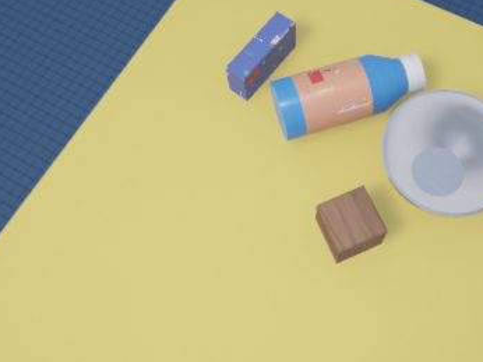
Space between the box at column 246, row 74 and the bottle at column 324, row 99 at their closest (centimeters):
1.3
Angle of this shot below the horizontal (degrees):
69
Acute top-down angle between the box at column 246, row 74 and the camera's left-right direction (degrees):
51
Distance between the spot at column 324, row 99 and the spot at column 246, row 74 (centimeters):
6.3
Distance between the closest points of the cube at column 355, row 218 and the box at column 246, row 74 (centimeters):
10.9
